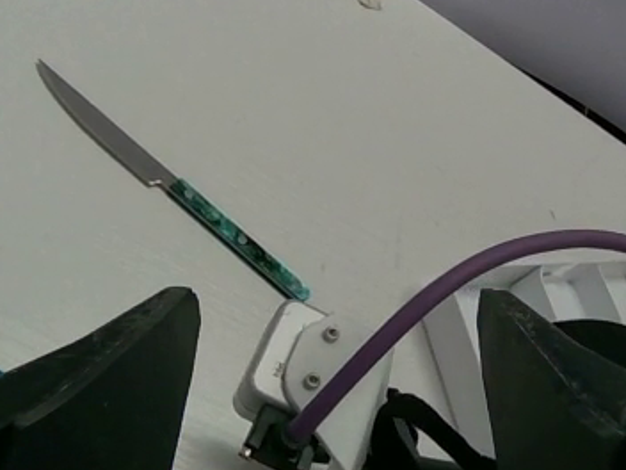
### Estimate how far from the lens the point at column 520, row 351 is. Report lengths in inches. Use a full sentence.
In this image, the depth of the point at column 520, row 351 is roughly 4.3 in.

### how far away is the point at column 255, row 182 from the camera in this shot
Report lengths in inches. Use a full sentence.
The point at column 255, row 182 appears at a camera distance of 19.7 in.

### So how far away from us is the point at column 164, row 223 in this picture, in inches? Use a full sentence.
From the lens, the point at column 164, row 223 is about 17.8 in away.

